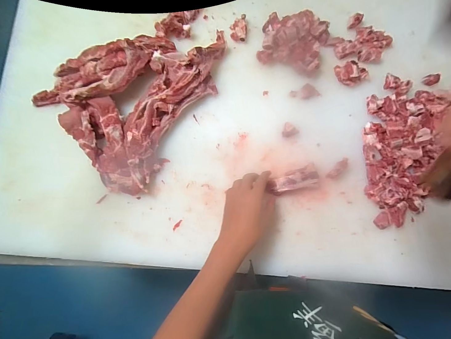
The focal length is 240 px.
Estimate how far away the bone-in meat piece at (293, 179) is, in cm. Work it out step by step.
Edges: (267, 191), (318, 172)
True span ≈ 11.4 cm
Apparent span = √((318 - 267)² + (191 - 172)²) = 54 px
Distance from the camera = focal length · true span / apparent span = 240 · 11.4 / 54 = 50.7 cm
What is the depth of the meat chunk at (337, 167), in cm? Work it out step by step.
Edges: (328, 178), (347, 158)
True span ≈ 6.1 cm
Apparent span = √((347 - 328)² + (178 - 158)²) = 28 px
Distance from the camera = focal length · true span / apparent span = 240 · 6.1 / 28 = 52.3 cm
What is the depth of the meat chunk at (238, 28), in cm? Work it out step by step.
Edges: (242, 14), (243, 42)
True span ≈ 6.8 cm
Apparent span = √((243 - 242)² + (42 - 14)²) = 28 px
Distance from the camera = focal length · true span / apparent span = 240 · 6.8 / 28 = 58.3 cm
